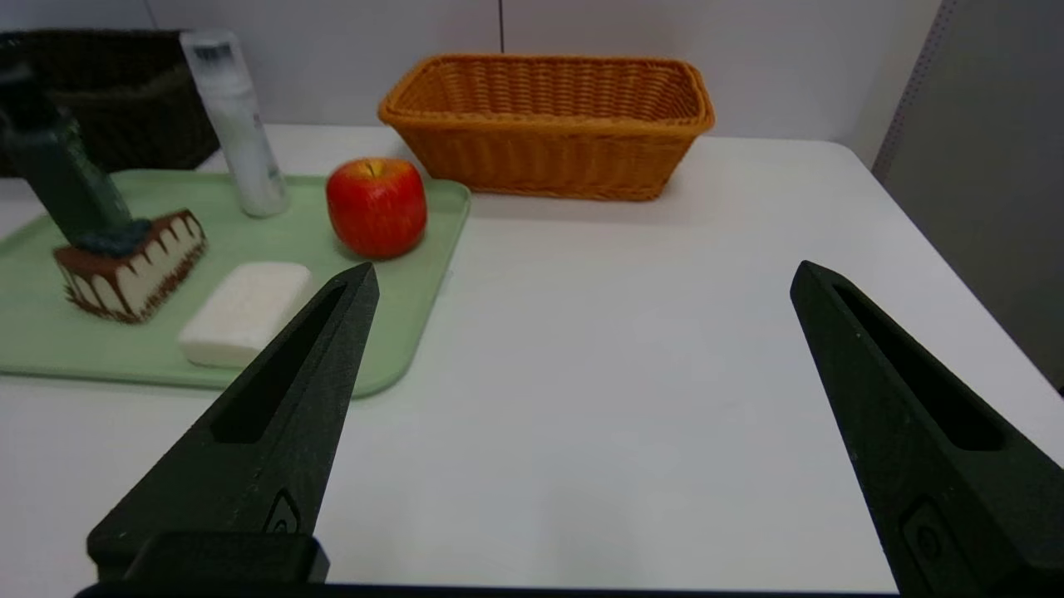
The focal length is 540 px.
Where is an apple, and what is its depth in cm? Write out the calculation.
Position in the image: (375, 189)
Edge pixels: (369, 158), (384, 258)
Apparent size = sqrt((384 - 369)**2 + (258 - 158)**2) = 101 px
Physical size ~ 7.8 cm
Distance = focal length * physical size / apparent size = 540 * 7.8 / 101 = 41.7 cm
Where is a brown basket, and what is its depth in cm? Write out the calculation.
Position in the image: (526, 125)
Edge pixels: (385, 122), (704, 130)
Apparent size = sqrt((704 - 385)**2 + (130 - 122)**2) = 319 px
Physical size ~ 26.6 cm
Distance = focal length * physical size / apparent size = 540 * 26.6 / 319 = 45.0 cm
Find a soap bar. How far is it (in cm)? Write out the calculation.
Position in the image: (263, 291)
Edge pixels: (199, 364), (289, 263)
Apparent size = sqrt((289 - 199)**2 + (364 - 263)**2) = 135 px
Physical size ~ 8.9 cm
Distance = focal length * physical size / apparent size = 540 * 8.9 / 135 = 35.6 cm
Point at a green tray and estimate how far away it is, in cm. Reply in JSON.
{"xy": [61, 343], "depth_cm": 36.4}
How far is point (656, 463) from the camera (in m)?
0.292
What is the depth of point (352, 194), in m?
0.394
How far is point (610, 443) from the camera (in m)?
0.302
